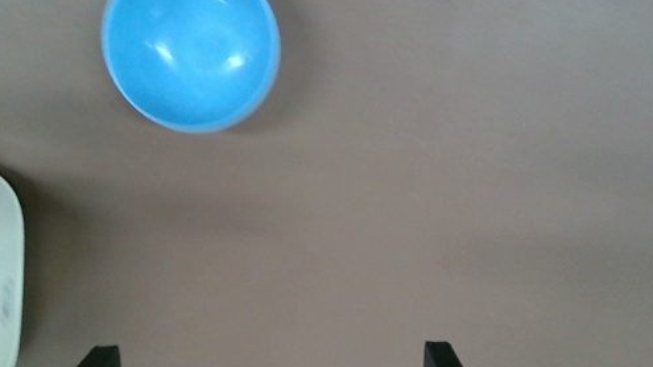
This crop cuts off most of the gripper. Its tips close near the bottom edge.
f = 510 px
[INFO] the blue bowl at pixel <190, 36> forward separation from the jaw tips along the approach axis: 29 cm.
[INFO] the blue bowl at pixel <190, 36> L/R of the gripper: Left.
